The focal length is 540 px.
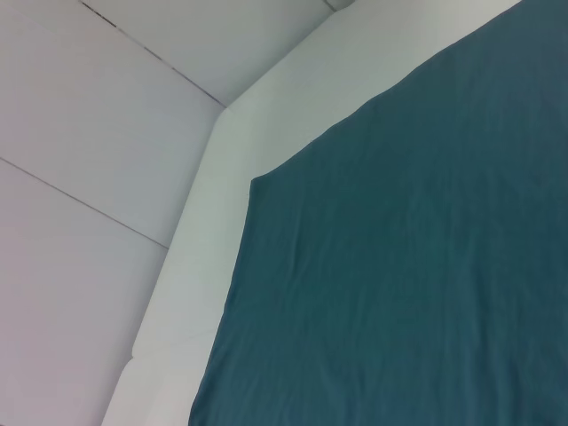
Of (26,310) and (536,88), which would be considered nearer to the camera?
(536,88)

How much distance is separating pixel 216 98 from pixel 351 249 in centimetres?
76.5

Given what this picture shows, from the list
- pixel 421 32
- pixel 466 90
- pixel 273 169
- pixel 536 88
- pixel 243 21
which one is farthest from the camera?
pixel 243 21

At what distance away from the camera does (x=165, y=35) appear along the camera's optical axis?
110.8cm

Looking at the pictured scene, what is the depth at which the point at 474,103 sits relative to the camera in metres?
0.525

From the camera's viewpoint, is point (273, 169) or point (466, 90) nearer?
point (466, 90)

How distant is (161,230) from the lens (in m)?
1.049

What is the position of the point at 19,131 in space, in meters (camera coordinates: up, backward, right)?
(0.145, -0.941, -0.468)

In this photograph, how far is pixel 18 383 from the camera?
826 millimetres

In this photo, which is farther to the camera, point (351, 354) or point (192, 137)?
point (192, 137)

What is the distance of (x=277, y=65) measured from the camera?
1.078 metres

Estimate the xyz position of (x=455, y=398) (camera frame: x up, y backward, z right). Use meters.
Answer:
(-0.126, -0.374, 0.115)

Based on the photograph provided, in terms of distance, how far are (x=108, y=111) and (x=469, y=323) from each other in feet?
2.846

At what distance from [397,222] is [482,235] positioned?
10.5 cm

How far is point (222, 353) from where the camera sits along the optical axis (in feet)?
2.168

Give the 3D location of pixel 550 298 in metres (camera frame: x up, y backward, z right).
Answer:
(-0.055, -0.355, 0.171)

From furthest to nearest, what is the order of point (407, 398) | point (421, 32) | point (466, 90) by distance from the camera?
point (421, 32)
point (466, 90)
point (407, 398)

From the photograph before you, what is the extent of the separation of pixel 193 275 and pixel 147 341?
0.433 ft

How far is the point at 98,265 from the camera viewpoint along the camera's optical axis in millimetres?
955

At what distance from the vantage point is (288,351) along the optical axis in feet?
1.819

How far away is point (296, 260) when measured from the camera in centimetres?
63.6

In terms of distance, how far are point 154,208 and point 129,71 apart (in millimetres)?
294

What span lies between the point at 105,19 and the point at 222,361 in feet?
2.587
